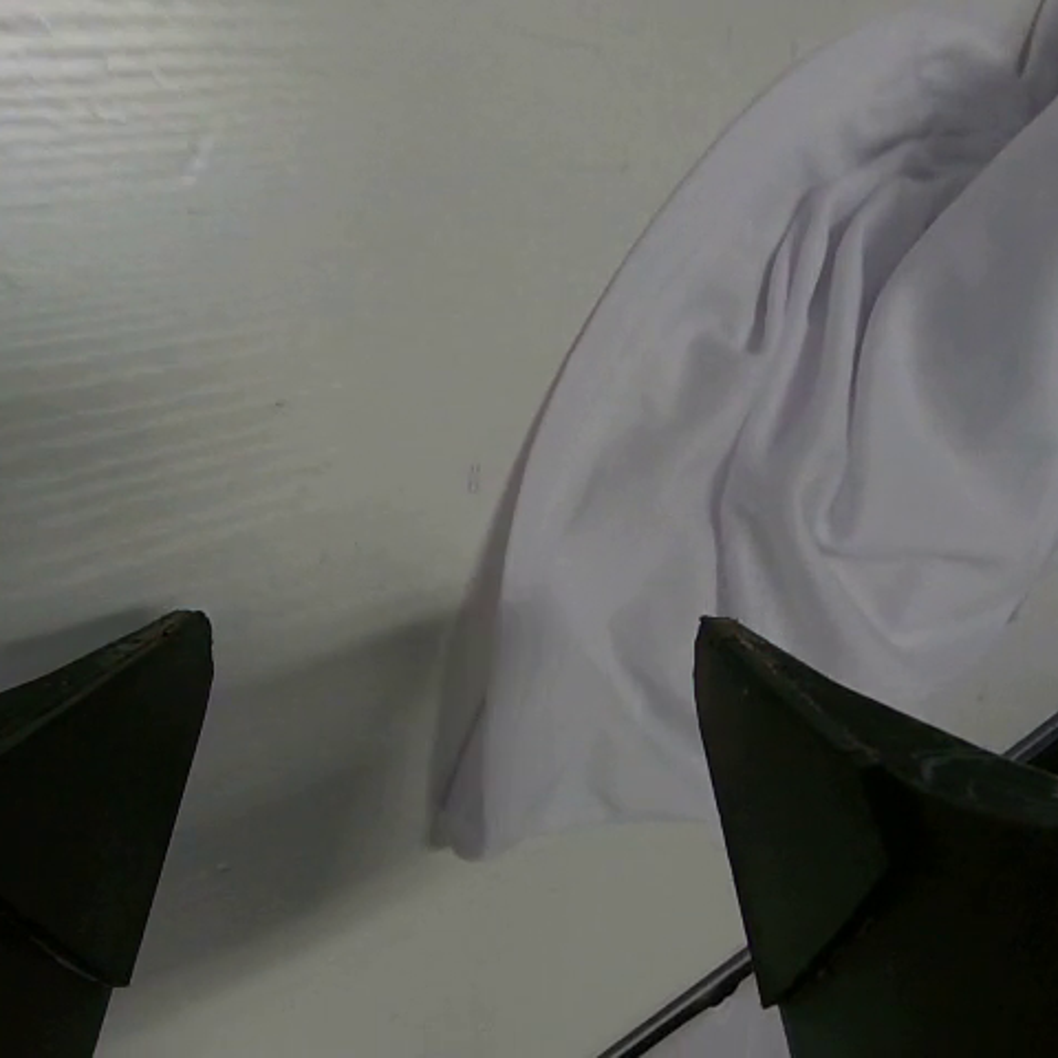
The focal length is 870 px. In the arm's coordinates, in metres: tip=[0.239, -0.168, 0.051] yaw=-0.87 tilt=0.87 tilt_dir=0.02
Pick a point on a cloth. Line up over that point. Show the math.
Cloth: at (884, 373)
Going straight down, the gripper lands at: (342, 579)
Error right in the image ≈ 0.158 m
Error up in the image ≈ 0.038 m
Image right, in the arm's axes = (cos(yaw), sin(yaw)) = (cos(-0.87), sin(-0.87)) = (0.645, -0.764)
Image up, in the arm's axes = (-sin(yaw), cos(yaw)) = (0.764, 0.645)
Move = error right · image right + error up · image up = 0.158 · (0.645, -0.764) + 0.038 · (0.764, 0.645) = (0.131, -0.096) m
Goal = tip + move = (0.239, -0.168) + (0.131, -0.096) = (0.370, -0.264) m
Distance to move = √(0.131² + (-0.096)²) = 0.162 m
Lined up before the move (within 0.02 m)? 0.162 ≥ 0.02, so no
